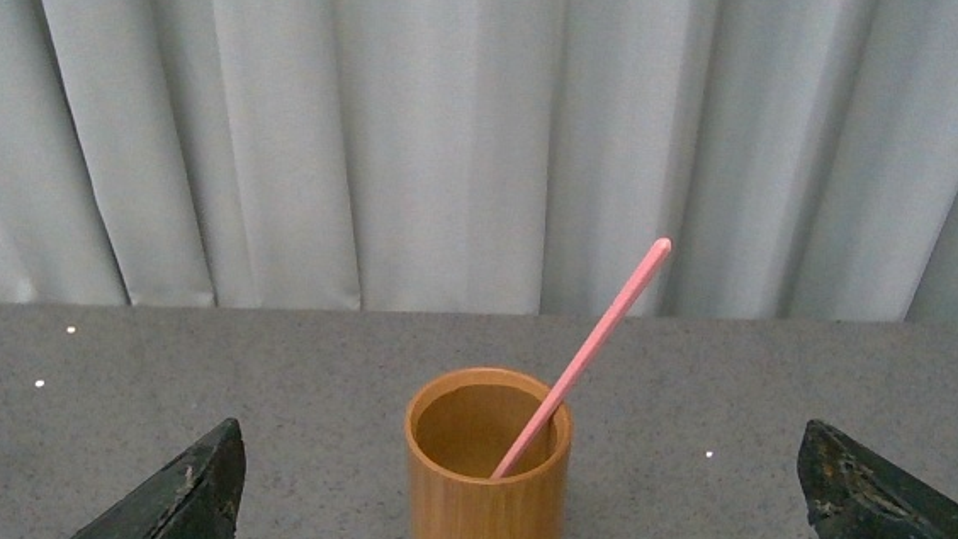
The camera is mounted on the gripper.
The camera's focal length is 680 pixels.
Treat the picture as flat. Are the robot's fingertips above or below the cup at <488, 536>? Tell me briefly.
The robot's fingertips appear above the cup at <488, 536> in the picture.

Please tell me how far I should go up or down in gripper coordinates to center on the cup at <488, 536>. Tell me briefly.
Move the gripper 18.7 cm down.

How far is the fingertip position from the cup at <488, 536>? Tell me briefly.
Something like 23.1 cm.

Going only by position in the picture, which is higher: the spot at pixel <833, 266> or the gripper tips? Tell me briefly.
The spot at pixel <833, 266> is higher in the picture.

